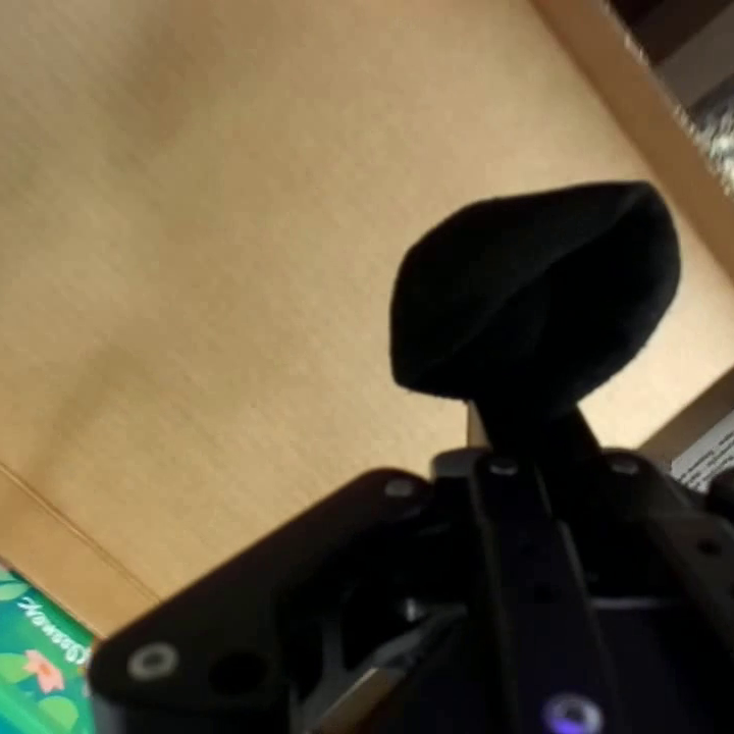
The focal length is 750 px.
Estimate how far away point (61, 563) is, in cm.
32.7
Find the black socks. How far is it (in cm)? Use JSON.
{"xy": [535, 296], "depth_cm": 13.3}
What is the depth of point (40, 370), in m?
0.333
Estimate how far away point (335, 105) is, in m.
0.320
